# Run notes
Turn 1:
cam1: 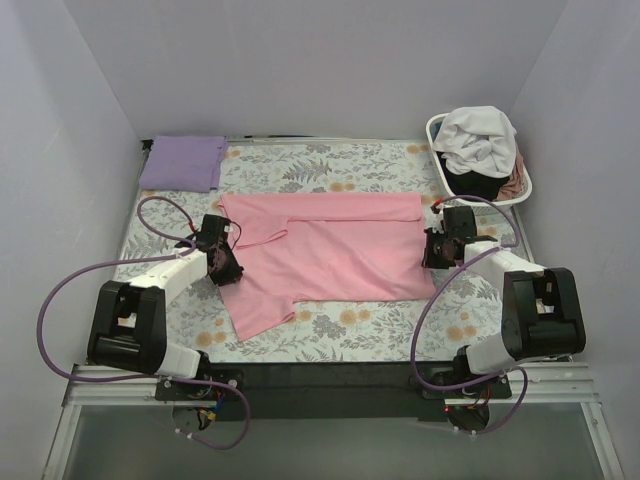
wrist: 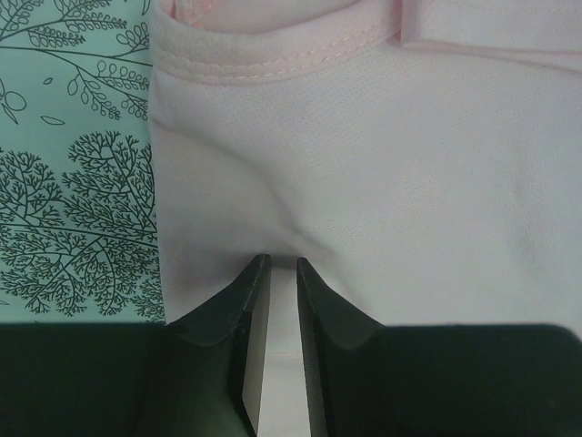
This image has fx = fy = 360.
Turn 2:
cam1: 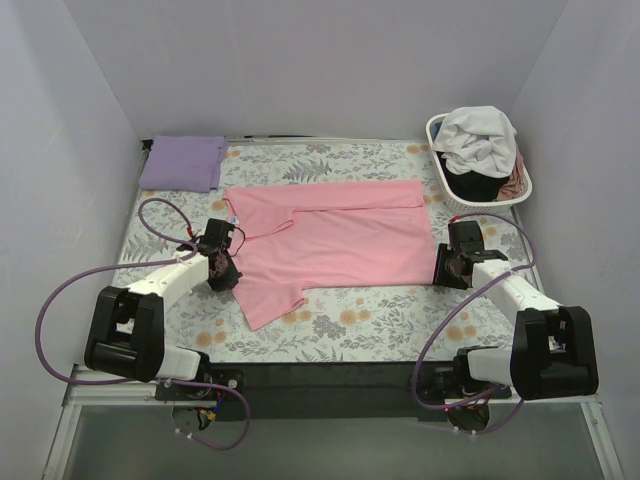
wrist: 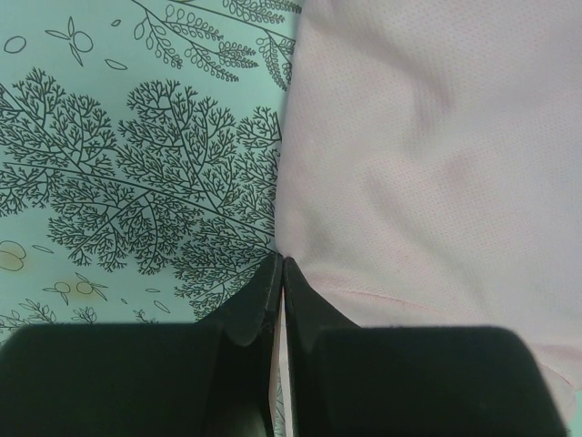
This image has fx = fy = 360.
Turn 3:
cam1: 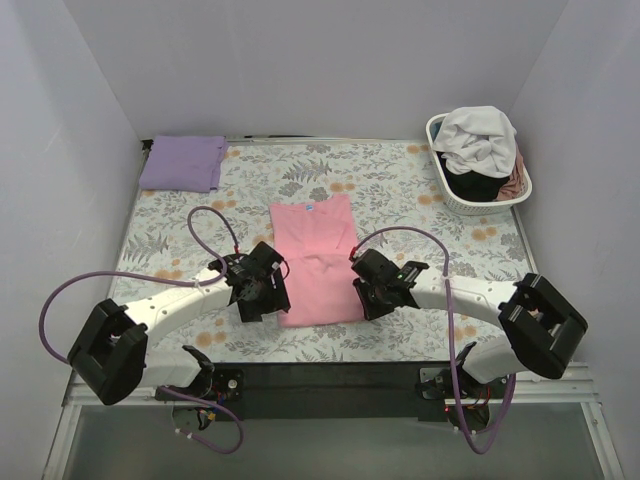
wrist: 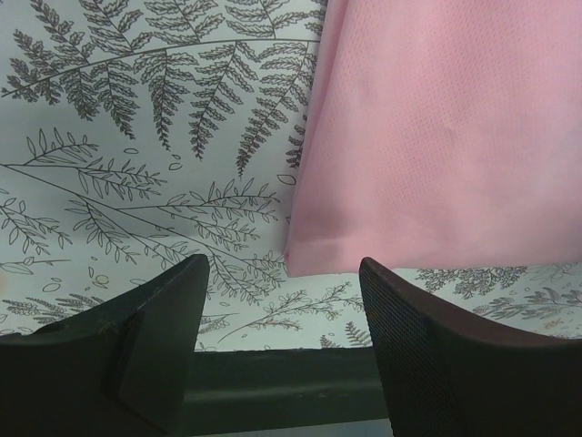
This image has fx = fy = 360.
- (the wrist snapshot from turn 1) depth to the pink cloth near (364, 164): 136 mm
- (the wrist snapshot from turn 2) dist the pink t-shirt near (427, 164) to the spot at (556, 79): 51 mm
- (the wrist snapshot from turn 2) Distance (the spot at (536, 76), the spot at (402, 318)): 116 mm
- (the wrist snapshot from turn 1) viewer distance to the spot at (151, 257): 141 mm
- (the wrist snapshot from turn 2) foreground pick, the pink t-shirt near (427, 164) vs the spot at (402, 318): the pink t-shirt near (427, 164)
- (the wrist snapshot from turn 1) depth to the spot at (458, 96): 131 mm
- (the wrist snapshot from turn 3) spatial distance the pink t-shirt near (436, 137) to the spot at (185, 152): 100 mm
